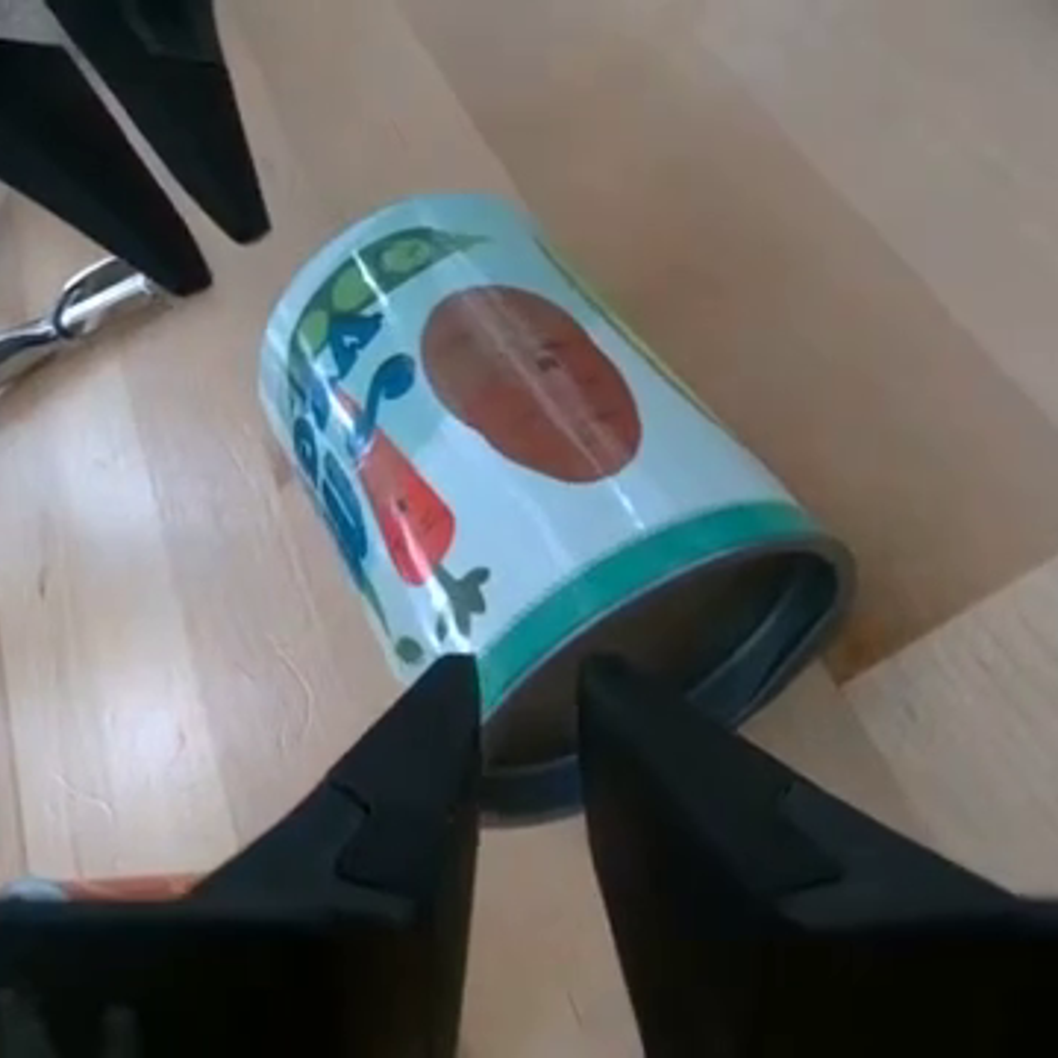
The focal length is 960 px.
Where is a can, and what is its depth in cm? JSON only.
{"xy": [562, 527], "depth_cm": 11.3}
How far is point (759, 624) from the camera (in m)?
0.141
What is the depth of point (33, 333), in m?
0.329
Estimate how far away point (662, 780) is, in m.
0.075
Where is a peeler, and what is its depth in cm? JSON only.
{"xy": [107, 283], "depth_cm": 30.8}
